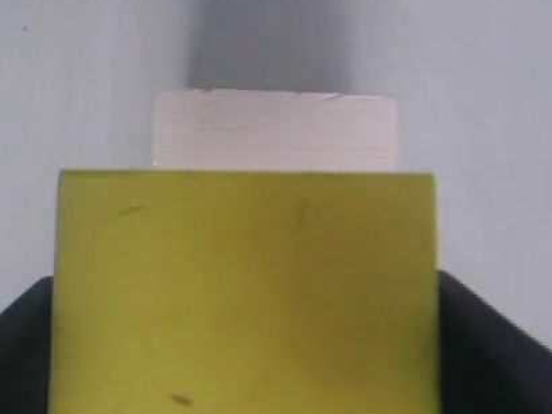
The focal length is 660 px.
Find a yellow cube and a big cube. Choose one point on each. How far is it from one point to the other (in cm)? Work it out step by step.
Yellow cube: at (244, 327), depth ≈ 9.8 cm
Big cube: at (273, 131), depth ≈ 22.0 cm
Difference in the image plane ≈ 3.3 cm
Depth difference = 22.0 - 9.8 = 12.2 cm
Total distance = √(difference in the image plane² + depth difference²) = √(3.3² + 12.2²) = 12.6 cm
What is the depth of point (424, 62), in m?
0.306
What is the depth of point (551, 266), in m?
0.289
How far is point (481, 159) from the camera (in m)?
0.298
